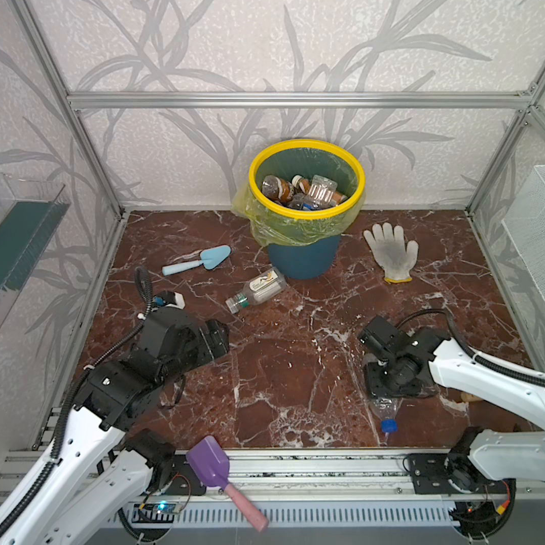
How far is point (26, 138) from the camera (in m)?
0.848
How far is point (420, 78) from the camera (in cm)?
95.8
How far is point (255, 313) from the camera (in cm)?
100.0
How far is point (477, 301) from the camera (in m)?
1.021
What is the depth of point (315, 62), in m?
0.926
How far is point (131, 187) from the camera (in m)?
1.219
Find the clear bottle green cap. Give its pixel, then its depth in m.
(257, 288), 0.984 m
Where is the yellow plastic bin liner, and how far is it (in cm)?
(269, 227), 88.0 cm
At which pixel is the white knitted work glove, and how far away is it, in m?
(397, 256), 1.105 m
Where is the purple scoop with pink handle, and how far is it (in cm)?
(206, 457), 75.8 cm
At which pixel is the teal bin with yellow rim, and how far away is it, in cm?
(304, 262), 110.5 cm
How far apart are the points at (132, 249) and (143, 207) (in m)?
0.196
